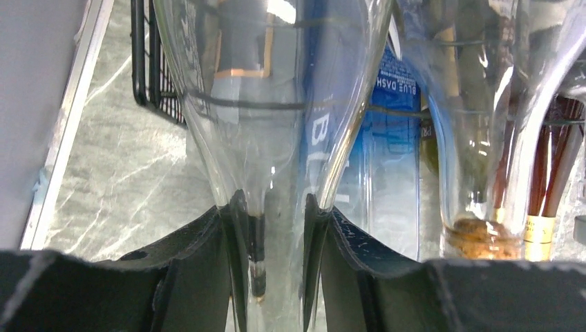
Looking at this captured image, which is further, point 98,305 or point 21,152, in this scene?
point 21,152

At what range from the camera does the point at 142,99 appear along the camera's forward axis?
0.331 feet

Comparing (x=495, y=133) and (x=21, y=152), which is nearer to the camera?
(x=495, y=133)

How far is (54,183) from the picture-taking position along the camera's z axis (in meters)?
0.222

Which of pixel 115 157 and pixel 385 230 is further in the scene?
pixel 385 230

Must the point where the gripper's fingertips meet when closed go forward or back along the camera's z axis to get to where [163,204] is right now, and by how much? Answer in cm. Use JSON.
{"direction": "forward", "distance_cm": 8.9}

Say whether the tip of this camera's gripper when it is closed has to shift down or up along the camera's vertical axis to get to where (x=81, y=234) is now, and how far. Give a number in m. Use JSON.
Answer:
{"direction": "down", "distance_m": 0.033}

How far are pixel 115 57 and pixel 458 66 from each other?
0.231 meters

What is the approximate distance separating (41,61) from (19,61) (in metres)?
0.012

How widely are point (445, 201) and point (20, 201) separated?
30.7 centimetres

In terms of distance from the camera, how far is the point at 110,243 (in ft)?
0.755

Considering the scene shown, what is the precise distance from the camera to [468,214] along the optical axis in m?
0.115

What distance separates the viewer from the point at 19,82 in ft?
0.702

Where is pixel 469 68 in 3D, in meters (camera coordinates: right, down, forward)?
(0.068, -0.038, 0.113)

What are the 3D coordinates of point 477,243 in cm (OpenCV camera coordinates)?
(7.0, 2.9, 11.2)

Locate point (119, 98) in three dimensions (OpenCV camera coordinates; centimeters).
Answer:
(-13.2, -5.3, 22.6)

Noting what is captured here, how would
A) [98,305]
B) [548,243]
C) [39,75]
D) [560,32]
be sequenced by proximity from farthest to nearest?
1. [548,243]
2. [39,75]
3. [560,32]
4. [98,305]

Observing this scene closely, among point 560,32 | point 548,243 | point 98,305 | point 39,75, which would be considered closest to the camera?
point 98,305

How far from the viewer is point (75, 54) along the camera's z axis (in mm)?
234

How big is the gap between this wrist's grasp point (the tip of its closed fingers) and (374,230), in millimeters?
168

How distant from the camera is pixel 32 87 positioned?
0.221 m

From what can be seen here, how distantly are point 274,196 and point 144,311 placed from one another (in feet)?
0.303

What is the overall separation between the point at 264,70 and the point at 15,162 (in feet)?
0.721

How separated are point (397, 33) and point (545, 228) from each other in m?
0.261

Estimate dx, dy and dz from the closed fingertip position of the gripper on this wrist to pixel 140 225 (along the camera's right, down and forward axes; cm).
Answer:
(-11.4, 2.8, 8.6)

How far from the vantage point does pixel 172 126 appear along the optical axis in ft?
0.776

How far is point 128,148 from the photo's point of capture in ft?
0.753
